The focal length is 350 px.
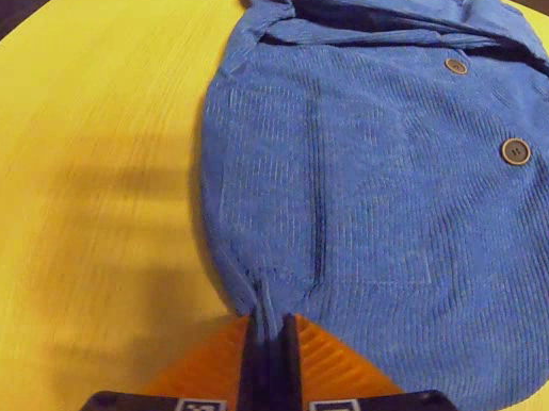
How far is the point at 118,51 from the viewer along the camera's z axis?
262 mm

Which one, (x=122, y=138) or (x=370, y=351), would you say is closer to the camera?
(x=370, y=351)

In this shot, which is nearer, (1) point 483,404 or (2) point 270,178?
(1) point 483,404

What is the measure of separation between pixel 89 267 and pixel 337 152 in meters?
0.16

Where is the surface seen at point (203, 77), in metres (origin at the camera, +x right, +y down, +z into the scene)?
(-0.054, -0.110, 0.236)

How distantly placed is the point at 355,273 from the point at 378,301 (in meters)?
0.02

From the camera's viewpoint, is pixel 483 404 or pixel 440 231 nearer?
pixel 483 404

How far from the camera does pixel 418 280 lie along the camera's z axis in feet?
0.49

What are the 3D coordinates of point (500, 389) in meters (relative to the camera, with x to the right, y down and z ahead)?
(0.109, 0.100, 0.113)

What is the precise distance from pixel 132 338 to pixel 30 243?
0.319 ft

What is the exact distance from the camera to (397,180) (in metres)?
0.18

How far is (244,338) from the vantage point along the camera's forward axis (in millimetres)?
115

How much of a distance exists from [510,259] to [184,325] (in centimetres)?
17.6

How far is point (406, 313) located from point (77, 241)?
180 mm

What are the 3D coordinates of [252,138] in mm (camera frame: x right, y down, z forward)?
(-13, -44, 195)

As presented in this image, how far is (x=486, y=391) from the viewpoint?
11.4 cm

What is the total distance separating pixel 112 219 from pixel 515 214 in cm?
23.7

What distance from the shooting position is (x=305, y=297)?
0.481 feet

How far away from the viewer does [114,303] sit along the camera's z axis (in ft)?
0.51

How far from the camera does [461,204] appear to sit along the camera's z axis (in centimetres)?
17.1

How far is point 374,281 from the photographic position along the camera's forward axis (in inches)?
5.93
